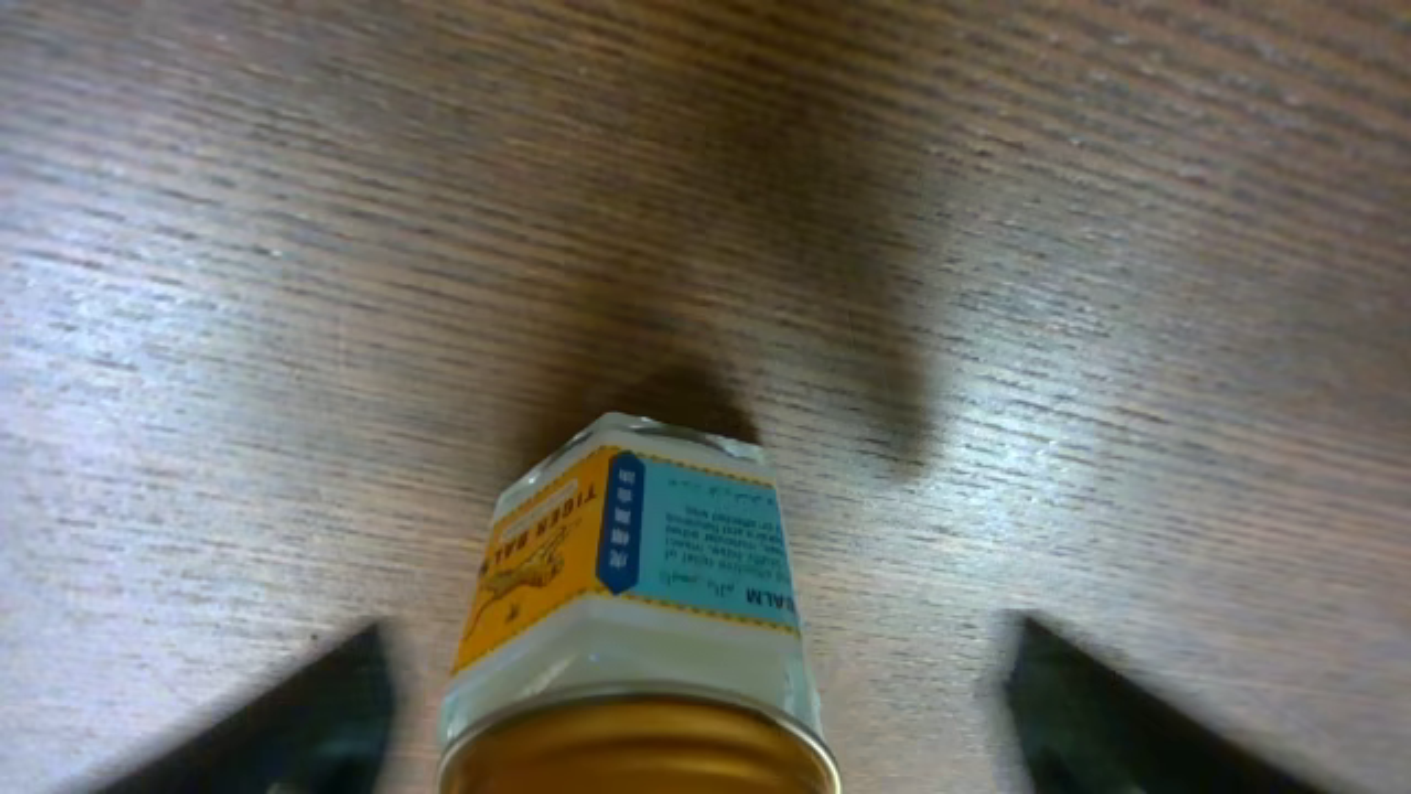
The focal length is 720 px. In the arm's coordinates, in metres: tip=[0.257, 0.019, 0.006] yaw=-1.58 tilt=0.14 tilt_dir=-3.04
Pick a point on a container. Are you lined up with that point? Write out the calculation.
Container: pixel (629, 691)
Spot straight below the gripper: (701, 543)
Error right in the picture ≈ -0.006 m
Error up in the picture ≈ 0.026 m (measured parallel to the ground, though from here the point appears below the landing spot)
Picture right, in the arm's axes = (cos(yaw), sin(yaw)) = (cos(-1.58), sin(-1.58)) = (-0.009, -1.000)
Picture up, in the arm's axes = (-sin(yaw), cos(yaw)) = (1.000, -0.009)
Move = error right * picture right + error up * picture up = -0.006 * (-0.009, -1.000) + 0.026 * (1.000, -0.009) = (0.026, 0.006) m
New position = tip + move = (0.257, 0.019) + (0.026, 0.006) = (0.283, 0.025) m
Length of the move = sqrt(0.026^2 + 0.006^2) = 0.027 m
Lined up (within 0.02 m)? 0.027 >= 0.02, so no
